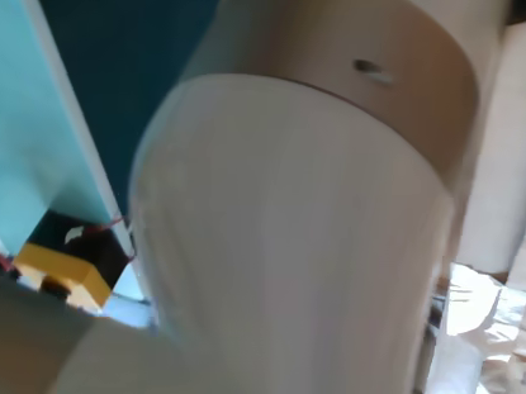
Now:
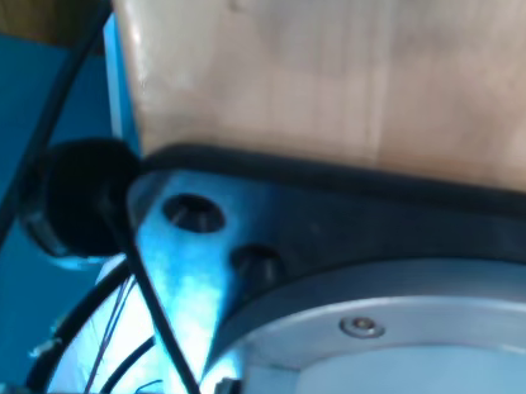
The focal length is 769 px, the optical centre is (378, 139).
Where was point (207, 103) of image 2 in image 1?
out of view
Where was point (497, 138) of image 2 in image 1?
out of view
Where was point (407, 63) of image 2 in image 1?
out of view
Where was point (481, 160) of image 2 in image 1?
out of view
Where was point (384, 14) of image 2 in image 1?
out of view
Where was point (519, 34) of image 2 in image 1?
out of view
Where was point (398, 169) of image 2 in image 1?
out of view
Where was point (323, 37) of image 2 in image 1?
out of view
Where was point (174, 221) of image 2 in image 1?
out of view
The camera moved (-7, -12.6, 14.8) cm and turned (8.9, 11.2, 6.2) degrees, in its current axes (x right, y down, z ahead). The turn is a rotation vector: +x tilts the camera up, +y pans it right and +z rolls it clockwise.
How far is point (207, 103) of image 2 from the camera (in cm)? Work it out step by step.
Match in image 1: out of view, so can't triangulate
Estimated depth ≈ 13.4 cm
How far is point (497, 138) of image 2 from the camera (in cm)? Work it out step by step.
Match in image 1: out of view, so can't triangulate
Estimated depth ≈ 13.2 cm
